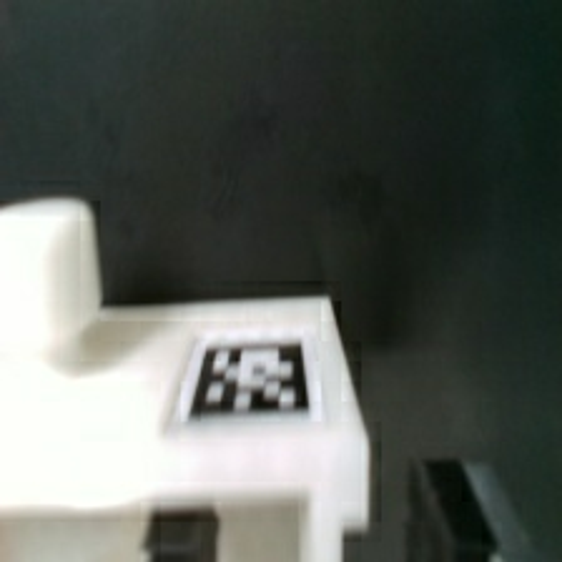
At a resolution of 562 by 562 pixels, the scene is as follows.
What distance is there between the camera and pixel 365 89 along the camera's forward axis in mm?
91

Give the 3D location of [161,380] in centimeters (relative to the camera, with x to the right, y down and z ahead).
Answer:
(-2.3, 1.1, 7.3)

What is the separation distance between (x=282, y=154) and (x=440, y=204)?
0.127 feet

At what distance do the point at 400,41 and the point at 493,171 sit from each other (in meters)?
0.029

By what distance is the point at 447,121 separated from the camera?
3.65 inches

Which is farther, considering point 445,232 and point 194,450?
point 445,232

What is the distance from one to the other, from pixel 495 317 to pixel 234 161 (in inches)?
2.73

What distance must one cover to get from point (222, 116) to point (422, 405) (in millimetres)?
66

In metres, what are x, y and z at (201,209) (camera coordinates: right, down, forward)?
(-0.020, -0.009, 0.094)

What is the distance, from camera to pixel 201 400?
0.068 meters

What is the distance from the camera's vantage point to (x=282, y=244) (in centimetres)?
9.7

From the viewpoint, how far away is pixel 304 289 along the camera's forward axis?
0.324 feet

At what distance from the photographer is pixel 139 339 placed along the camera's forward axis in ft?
0.279

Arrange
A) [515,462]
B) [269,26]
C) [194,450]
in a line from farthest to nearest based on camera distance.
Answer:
[515,462] > [269,26] > [194,450]

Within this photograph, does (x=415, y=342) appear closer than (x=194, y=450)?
No

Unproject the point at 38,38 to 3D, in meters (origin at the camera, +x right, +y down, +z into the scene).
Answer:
(-0.054, -0.029, 0.087)

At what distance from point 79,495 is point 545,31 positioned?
10.7cm

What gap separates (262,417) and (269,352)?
0.054ft

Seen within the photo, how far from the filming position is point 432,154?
0.094m

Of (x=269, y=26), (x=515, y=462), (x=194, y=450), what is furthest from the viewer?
(x=515, y=462)

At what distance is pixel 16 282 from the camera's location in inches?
2.62

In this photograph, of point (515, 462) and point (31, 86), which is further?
point (515, 462)

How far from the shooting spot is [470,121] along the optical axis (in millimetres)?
93
